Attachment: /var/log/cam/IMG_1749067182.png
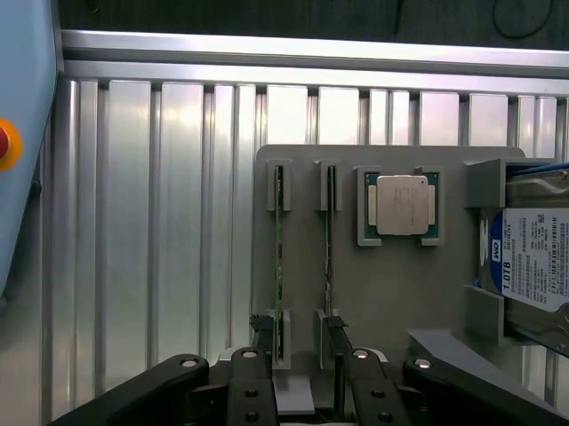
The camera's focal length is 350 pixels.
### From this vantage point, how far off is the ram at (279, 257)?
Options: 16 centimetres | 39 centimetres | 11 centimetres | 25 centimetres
25 centimetres

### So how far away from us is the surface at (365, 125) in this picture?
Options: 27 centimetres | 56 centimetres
27 centimetres

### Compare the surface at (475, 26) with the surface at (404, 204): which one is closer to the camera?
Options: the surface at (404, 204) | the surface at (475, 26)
the surface at (404, 204)

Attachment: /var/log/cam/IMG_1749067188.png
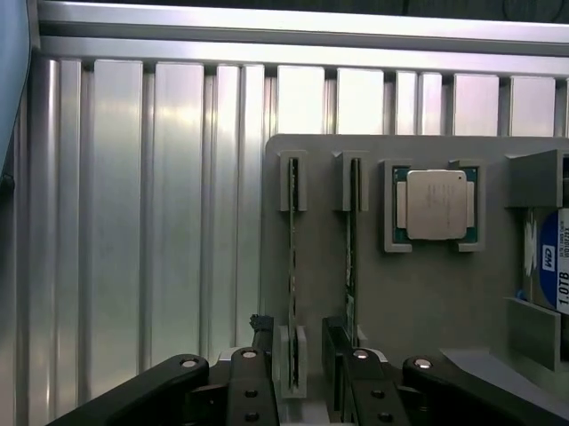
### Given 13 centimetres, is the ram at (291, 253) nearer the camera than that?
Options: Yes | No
No

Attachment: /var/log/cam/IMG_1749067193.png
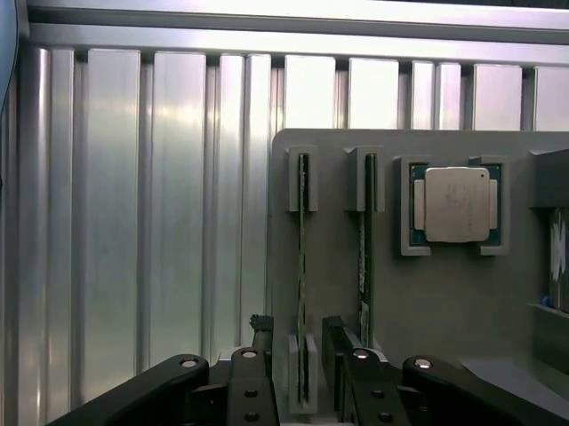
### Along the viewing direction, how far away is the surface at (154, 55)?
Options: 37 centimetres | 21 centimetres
21 centimetres

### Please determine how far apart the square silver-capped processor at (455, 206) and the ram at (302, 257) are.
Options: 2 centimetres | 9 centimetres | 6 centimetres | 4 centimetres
9 centimetres

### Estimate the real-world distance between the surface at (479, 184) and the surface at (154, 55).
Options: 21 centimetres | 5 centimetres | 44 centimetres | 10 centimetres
21 centimetres

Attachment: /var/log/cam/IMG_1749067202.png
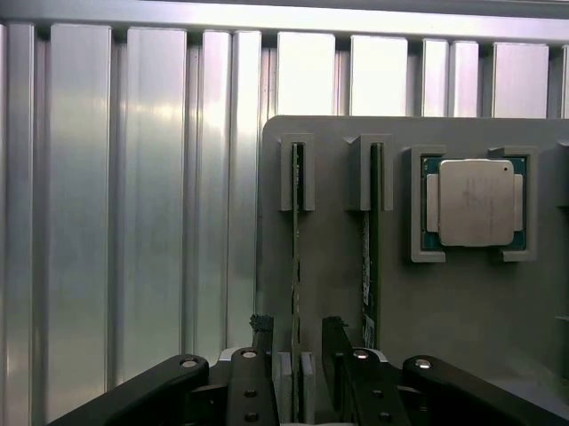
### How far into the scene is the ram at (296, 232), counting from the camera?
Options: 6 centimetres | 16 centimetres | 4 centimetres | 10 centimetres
16 centimetres

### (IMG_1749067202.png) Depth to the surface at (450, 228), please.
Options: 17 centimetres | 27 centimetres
17 centimetres

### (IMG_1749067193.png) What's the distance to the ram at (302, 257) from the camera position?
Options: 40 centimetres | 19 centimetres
19 centimetres

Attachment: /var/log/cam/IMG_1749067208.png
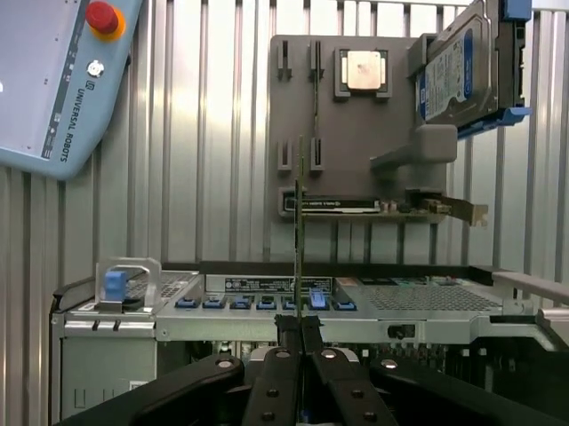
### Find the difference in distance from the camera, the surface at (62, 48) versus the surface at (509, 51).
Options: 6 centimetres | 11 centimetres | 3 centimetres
11 centimetres

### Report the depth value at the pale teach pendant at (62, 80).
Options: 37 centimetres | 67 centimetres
37 centimetres

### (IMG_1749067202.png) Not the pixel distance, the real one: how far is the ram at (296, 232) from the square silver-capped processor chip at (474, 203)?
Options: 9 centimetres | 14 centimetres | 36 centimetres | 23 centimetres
9 centimetres

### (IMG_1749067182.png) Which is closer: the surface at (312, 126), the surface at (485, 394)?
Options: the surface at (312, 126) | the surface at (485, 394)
the surface at (485, 394)

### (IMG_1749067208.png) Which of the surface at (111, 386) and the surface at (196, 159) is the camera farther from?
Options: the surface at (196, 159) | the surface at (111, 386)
the surface at (196, 159)

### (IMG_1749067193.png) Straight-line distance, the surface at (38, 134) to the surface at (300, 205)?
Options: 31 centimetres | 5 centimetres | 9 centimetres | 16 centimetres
16 centimetres

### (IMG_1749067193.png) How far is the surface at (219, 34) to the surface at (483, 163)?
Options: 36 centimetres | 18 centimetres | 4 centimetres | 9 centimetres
18 centimetres

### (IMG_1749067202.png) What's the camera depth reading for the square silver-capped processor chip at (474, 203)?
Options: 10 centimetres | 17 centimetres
17 centimetres

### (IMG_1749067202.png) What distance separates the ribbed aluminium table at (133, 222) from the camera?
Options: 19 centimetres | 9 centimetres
19 centimetres

